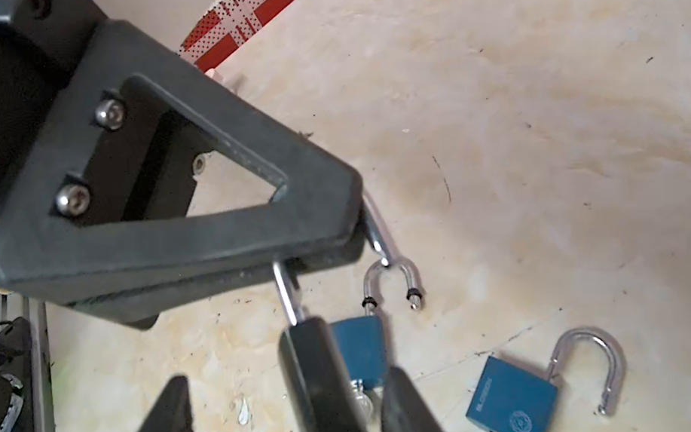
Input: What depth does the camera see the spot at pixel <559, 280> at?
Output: 0.341 metres
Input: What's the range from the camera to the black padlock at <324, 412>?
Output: 0.091 metres
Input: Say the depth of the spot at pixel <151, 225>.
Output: 0.107 metres
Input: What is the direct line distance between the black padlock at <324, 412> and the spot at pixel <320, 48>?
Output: 0.534 metres
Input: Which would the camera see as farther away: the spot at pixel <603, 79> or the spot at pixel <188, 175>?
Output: The spot at pixel <603, 79>
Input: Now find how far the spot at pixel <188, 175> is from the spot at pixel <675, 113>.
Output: 0.348 metres
